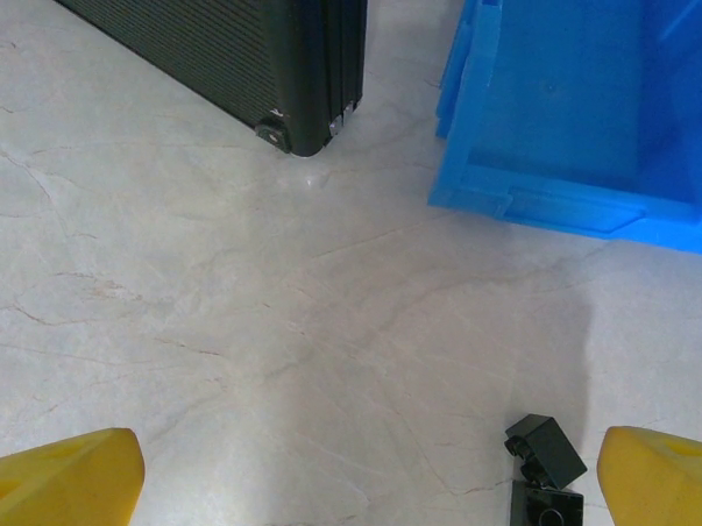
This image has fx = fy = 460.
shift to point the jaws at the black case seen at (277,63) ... 4 cm to the left, 7 cm up
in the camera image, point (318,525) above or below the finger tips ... below
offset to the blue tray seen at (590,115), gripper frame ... 16 cm to the right, 4 cm up, 26 cm forward
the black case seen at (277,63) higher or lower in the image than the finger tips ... higher
